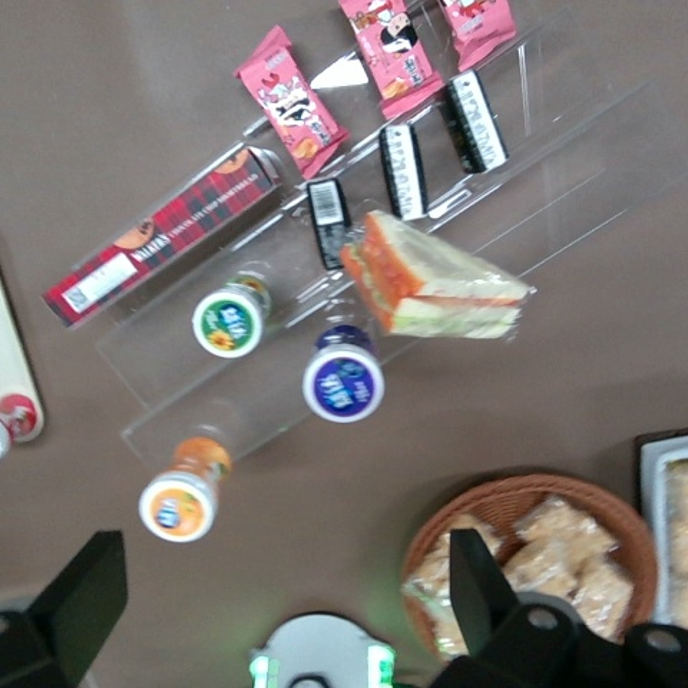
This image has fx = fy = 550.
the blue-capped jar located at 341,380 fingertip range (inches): 9.2
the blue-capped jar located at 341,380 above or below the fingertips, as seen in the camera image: above
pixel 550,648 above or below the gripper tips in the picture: below
